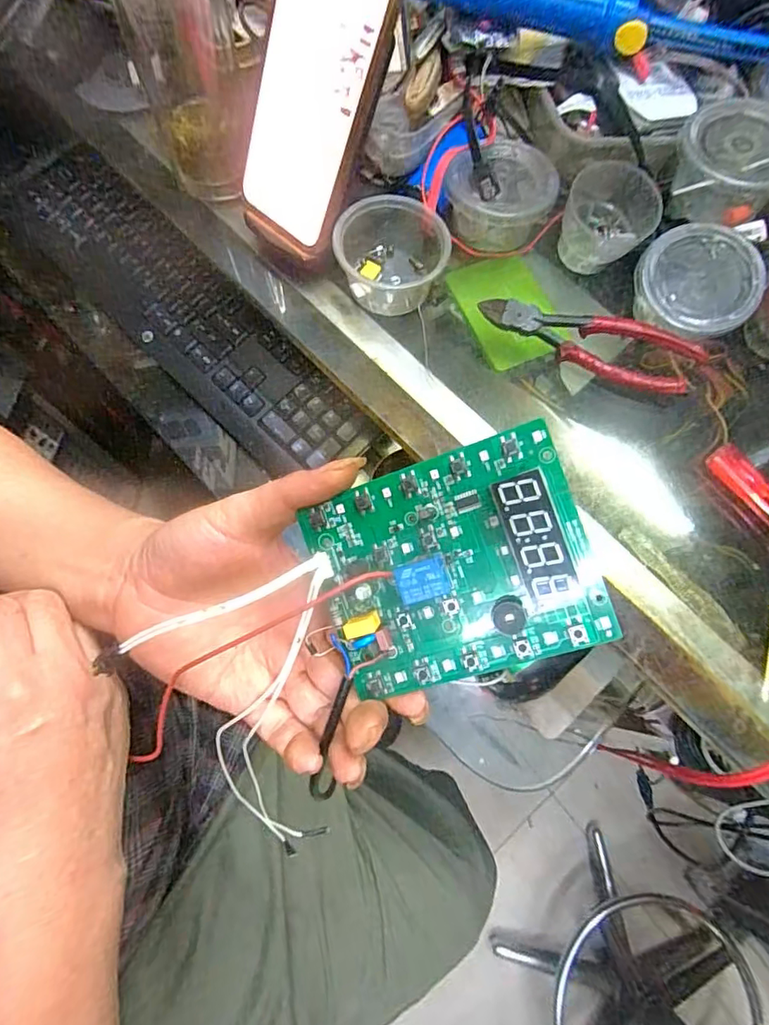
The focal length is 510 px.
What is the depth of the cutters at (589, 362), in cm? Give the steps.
Opposite edges: (478, 305), (711, 376)
Real span ≈ 17.1 cm
Apparent span = √((711 - 478)² + (376 - 305)²) = 244 px
Depth = focal length · real span / apparent span = 510 · 17.1 / 244 = 35.7 cm
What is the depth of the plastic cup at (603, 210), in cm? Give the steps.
Opposite edges: (599, 161), (599, 272)
Real span ≈ 8.1 cm
Apparent span = 272 - 161 = 111 px
Depth = focal length · real span / apparent span = 510 · 8.1 / 111 = 37.2 cm
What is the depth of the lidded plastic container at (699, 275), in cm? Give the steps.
Opposite edges: (633, 282), (767, 282)
Real span ≈ 9.4 cm
Apparent span = 767 - 633 = 134 px
Depth = focal length · real span / apparent span = 510 · 9.4 / 134 = 35.8 cm
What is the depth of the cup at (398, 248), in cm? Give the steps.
Opposite edges: (391, 194), (391, 317)
Real span ≈ 8.7 cm
Apparent span = 317 - 194 = 123 px
Depth = focal length · real span / apparent span = 510 · 8.7 / 123 = 36.1 cm
